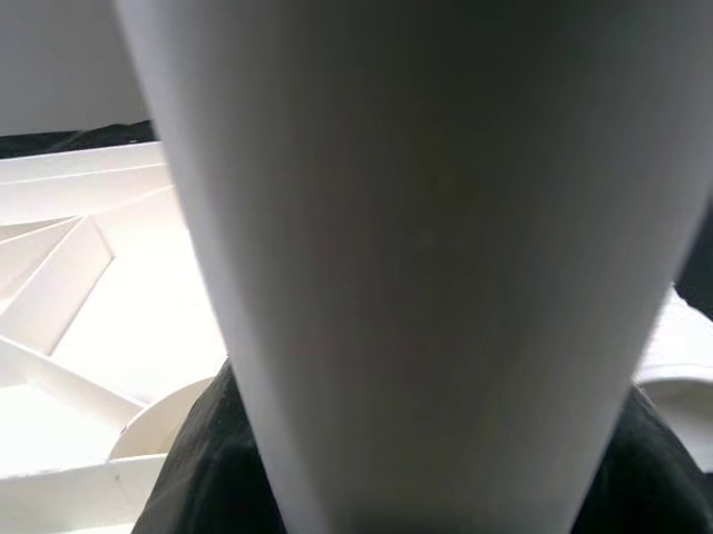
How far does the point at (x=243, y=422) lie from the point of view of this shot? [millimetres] around 62 millimetres
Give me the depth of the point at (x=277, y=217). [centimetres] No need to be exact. around 5 centimetres
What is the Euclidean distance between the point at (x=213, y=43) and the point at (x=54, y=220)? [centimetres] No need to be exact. around 29 centimetres
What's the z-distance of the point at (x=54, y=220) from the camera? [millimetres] around 273 millimetres
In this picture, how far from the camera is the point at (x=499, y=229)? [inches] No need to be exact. around 2 inches
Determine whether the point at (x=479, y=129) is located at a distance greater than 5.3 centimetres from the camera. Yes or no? no
